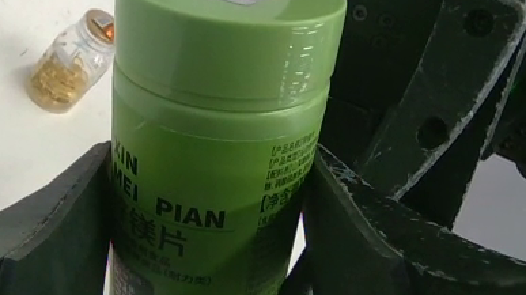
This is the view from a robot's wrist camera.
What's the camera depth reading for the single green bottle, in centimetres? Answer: Roughly 10.6 cm.
